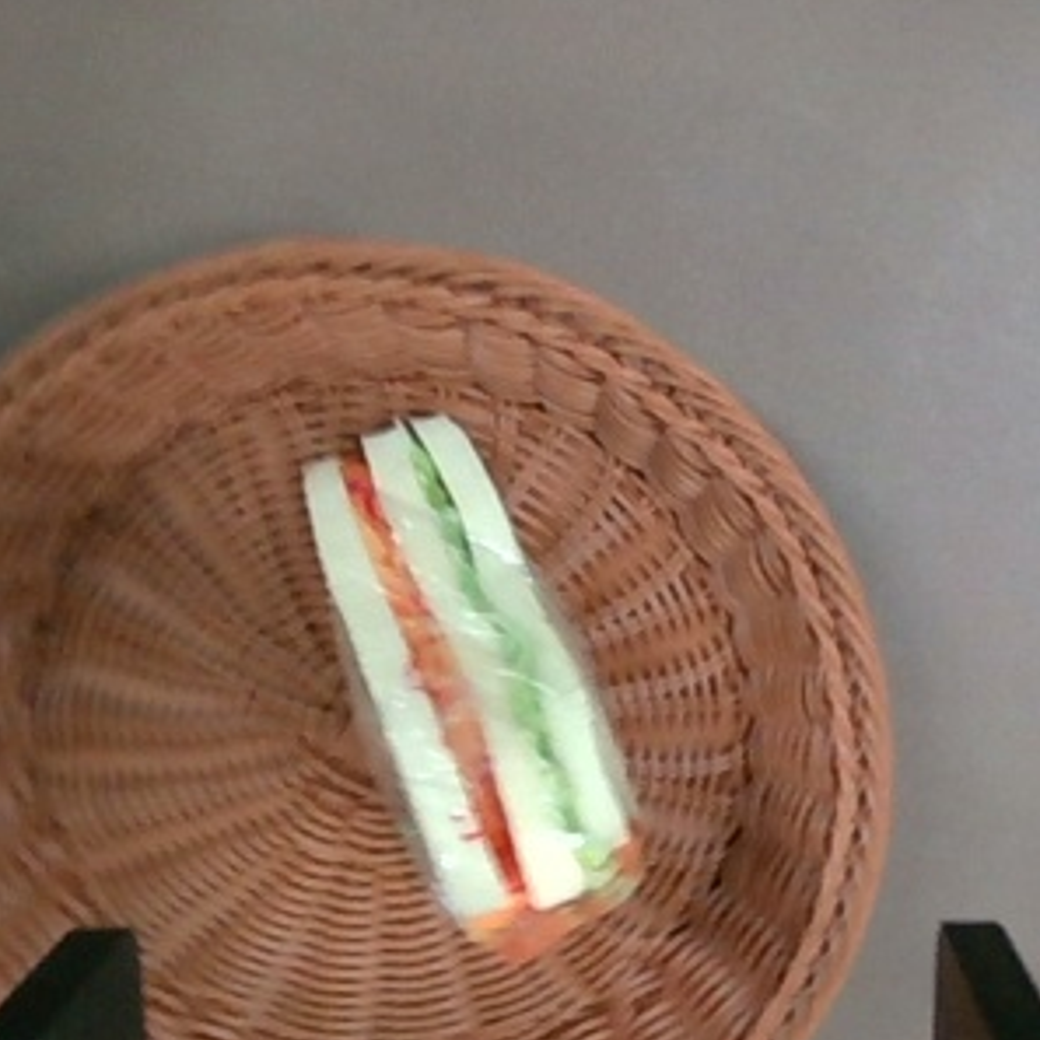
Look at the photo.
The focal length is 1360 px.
Query: Looking at the picture, would you say the sandwich is left or right of the basket near [47, 548]?
Result: right
Query: Does the sandwich measure narrower than 1 in?
Result: no
